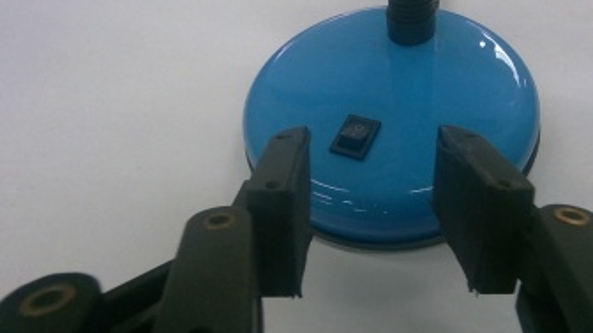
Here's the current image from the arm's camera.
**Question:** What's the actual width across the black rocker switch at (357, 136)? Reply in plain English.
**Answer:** The black rocker switch at (357, 136) is roughly 1.3cm across.

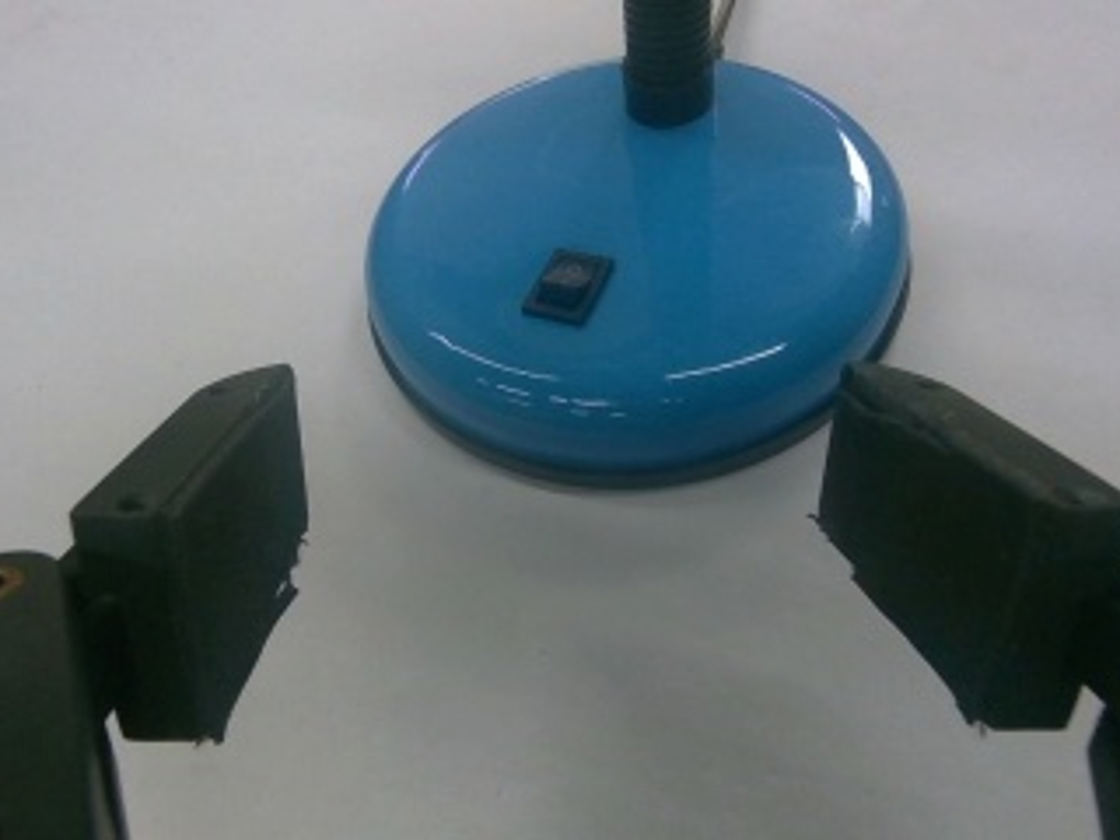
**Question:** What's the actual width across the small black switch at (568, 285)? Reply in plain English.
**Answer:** The small black switch at (568, 285) is roughly 1.4cm across.

